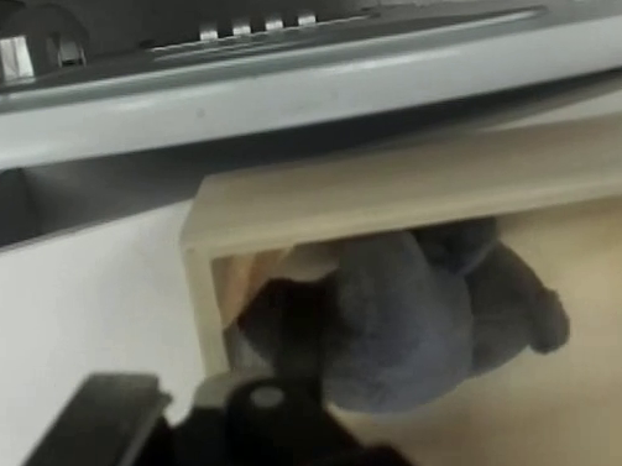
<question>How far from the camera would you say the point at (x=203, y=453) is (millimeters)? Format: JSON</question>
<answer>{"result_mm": 118}</answer>
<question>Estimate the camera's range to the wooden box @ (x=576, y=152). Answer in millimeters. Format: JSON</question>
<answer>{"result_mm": 172}</answer>
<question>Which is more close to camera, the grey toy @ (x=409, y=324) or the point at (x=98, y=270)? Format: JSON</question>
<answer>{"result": "grey toy @ (x=409, y=324)"}</answer>
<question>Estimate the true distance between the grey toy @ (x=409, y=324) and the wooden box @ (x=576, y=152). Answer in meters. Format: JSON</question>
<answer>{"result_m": 0.047}</answer>
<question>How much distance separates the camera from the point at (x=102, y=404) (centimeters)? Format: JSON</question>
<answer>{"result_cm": 11.7}</answer>
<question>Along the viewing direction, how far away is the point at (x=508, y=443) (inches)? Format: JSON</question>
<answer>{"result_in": 8.8}</answer>
